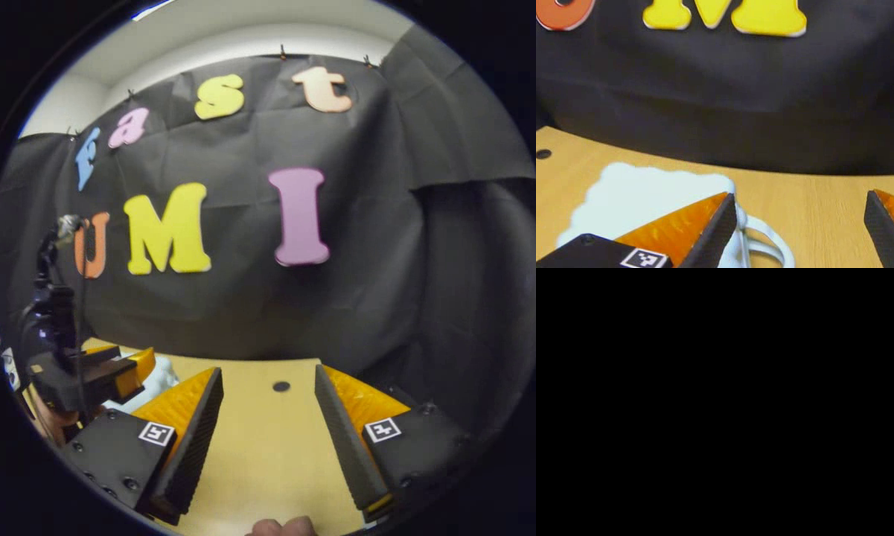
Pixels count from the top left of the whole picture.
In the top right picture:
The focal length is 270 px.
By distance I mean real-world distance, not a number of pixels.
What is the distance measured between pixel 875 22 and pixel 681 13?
38.1 centimetres

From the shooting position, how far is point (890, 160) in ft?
1.67

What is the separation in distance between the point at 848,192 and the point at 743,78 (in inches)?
14.70

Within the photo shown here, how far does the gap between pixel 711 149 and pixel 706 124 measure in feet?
0.24

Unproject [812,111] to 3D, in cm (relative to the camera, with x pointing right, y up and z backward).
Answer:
(19.4, 5.0, -49.9)

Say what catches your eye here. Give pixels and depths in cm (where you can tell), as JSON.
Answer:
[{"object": "small pale suitcase", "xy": [642, 200]}, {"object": "wooden table", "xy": [826, 246], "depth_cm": 45.5}]

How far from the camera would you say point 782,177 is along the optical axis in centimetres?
61.2

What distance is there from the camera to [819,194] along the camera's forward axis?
22.07 inches

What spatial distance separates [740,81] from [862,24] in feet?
0.88

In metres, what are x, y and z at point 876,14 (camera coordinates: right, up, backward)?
(0.279, 0.239, -0.359)

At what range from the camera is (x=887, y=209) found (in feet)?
0.34

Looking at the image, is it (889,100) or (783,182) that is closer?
(889,100)

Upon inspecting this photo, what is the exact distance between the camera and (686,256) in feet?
0.29

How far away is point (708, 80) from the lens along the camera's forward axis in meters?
0.54

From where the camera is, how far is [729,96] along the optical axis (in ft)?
1.77

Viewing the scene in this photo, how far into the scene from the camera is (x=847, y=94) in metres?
0.46

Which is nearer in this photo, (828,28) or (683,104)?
(828,28)
